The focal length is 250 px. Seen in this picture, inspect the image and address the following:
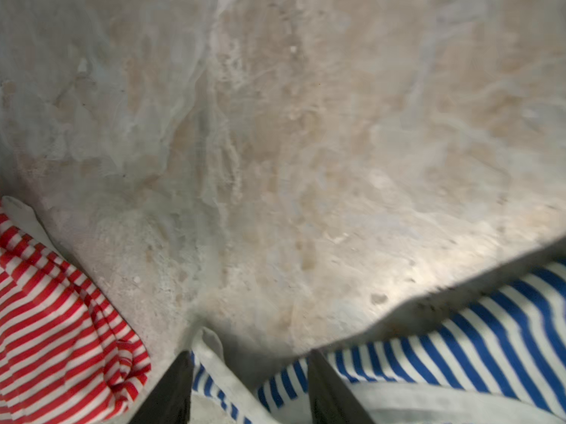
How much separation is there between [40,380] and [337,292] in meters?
0.210

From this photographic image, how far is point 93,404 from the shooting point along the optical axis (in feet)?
0.493

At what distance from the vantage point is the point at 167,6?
0.400 ft

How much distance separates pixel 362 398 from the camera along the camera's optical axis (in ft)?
0.493

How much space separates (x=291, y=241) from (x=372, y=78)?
0.085 meters

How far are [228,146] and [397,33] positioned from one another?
3.51 inches

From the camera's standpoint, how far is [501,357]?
0.134m

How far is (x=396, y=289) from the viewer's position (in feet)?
0.483

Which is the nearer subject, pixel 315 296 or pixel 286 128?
pixel 286 128

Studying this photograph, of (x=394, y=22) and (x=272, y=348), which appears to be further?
(x=272, y=348)

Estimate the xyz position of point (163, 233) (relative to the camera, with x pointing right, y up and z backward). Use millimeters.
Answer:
(-79, -13, -158)

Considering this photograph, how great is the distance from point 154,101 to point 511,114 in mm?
168

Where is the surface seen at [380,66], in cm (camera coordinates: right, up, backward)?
(4.2, 6.0, -12.0)

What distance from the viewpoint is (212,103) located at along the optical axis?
0.434ft

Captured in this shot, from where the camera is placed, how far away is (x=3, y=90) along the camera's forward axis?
0.145 m

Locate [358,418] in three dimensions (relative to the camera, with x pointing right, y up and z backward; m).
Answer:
(0.018, -0.048, -0.065)

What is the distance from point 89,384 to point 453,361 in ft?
0.704

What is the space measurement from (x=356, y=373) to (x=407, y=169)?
0.356 ft

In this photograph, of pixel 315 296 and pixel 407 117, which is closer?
pixel 407 117

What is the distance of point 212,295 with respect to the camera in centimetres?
16.5

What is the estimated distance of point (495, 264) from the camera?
0.137 metres
